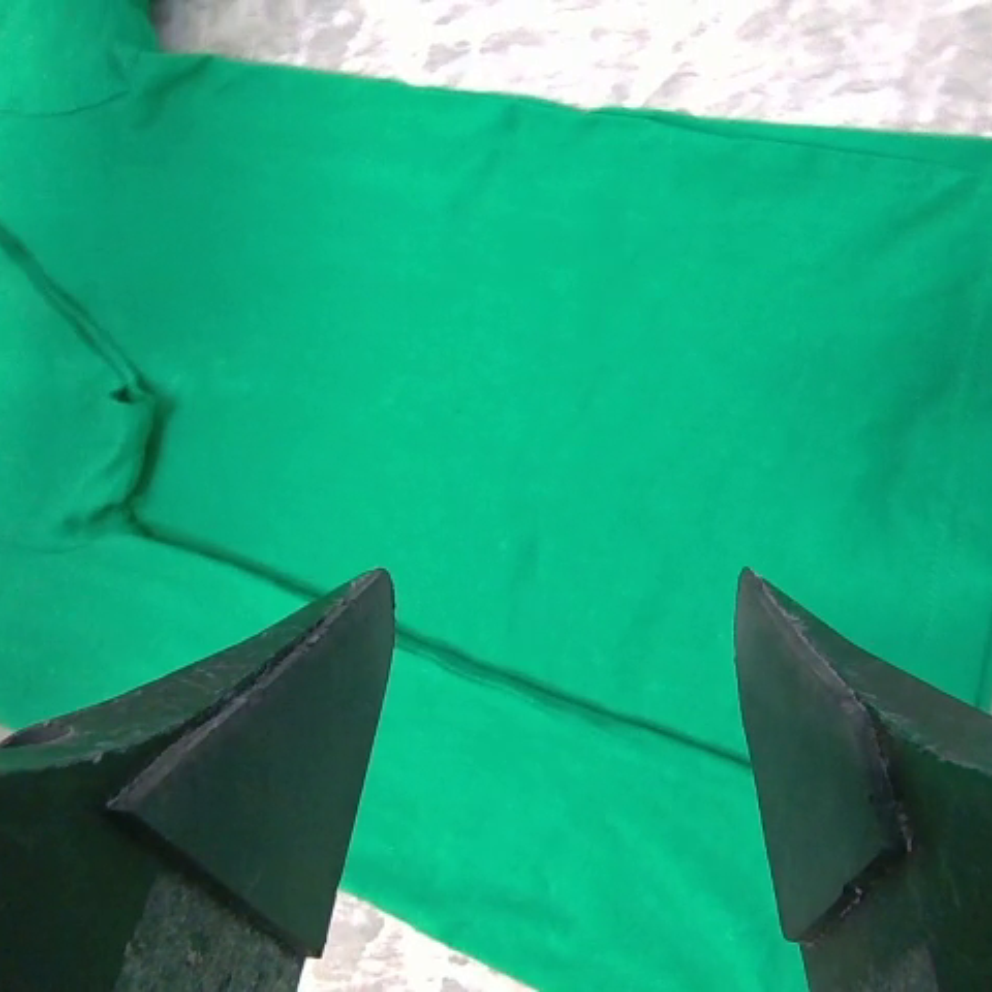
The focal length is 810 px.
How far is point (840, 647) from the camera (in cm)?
10.5
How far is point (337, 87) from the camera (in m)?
0.347
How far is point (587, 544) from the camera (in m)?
0.318
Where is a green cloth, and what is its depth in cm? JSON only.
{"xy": [271, 331], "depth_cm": 36.1}
